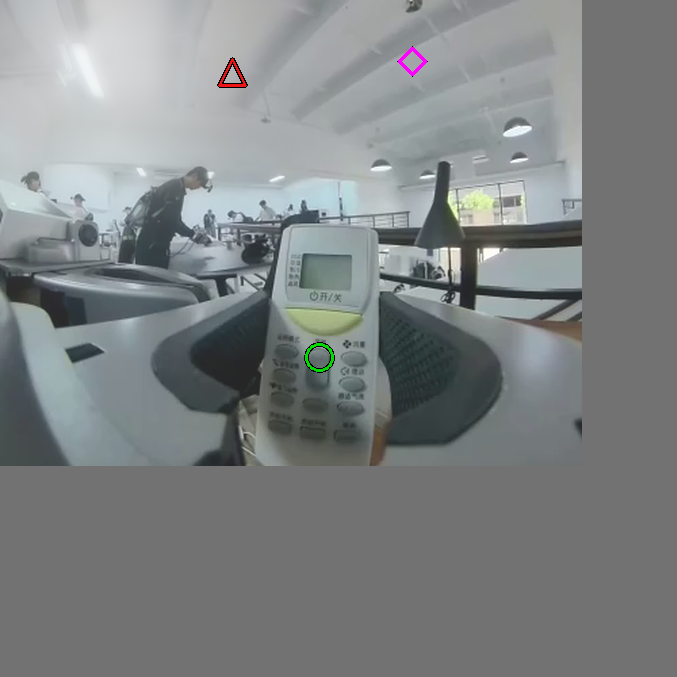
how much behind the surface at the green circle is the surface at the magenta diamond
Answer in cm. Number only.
225
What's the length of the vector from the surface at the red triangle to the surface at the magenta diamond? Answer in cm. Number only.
315
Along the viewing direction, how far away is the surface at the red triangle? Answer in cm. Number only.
281
